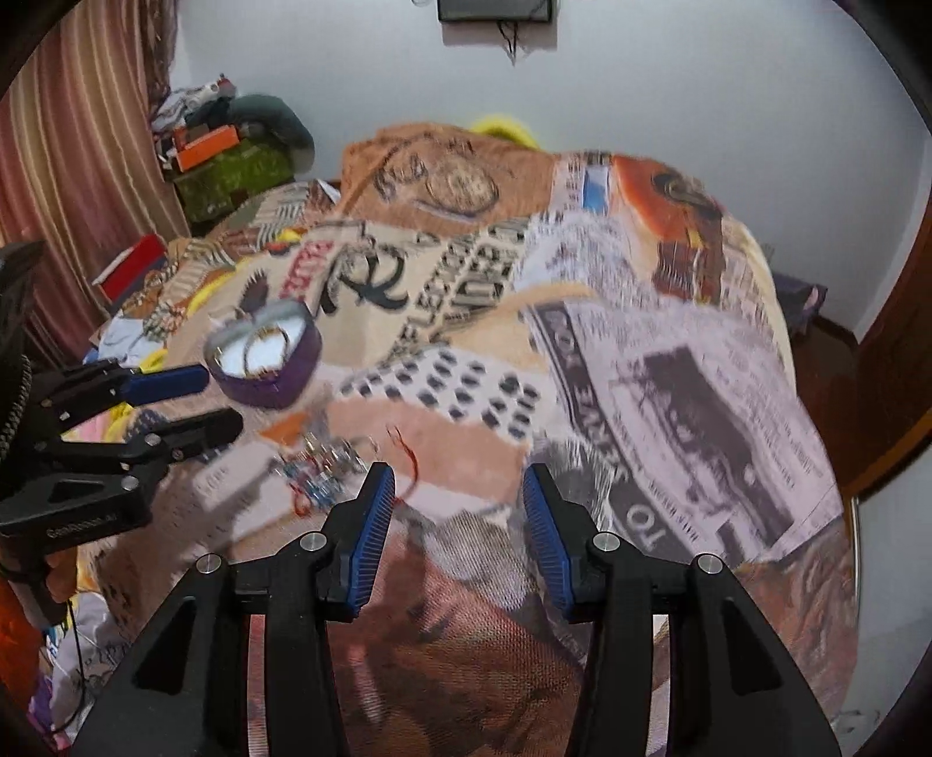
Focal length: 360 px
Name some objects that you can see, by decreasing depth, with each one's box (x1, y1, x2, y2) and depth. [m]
- green bag: [172, 139, 294, 224], 1.134 m
- yellow round object: [470, 115, 540, 150], 1.107 m
- orange box: [177, 126, 239, 172], 0.953 m
- purple heart-shaped box: [203, 299, 322, 409], 0.238 m
- silver jewelry pile: [273, 431, 378, 511], 0.176 m

